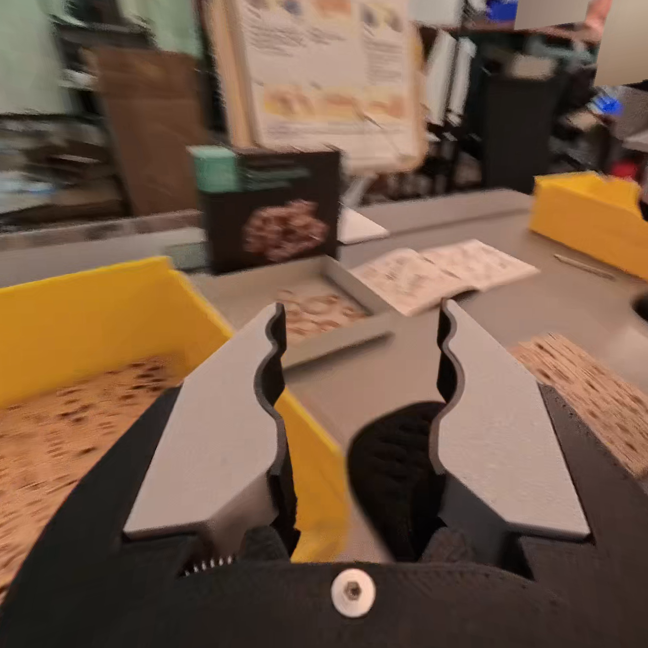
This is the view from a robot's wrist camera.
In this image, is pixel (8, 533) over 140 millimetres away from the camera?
yes

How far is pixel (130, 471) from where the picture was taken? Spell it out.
seventy-five millimetres

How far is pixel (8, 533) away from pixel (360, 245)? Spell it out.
five hundred sixty-three millimetres

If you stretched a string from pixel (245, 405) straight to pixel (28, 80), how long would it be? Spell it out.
seven thousand one hundred nine millimetres

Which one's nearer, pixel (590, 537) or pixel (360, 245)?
pixel (590, 537)

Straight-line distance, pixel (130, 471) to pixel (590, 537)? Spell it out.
eighty-three millimetres

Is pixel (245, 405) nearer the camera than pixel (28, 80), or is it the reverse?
pixel (245, 405)

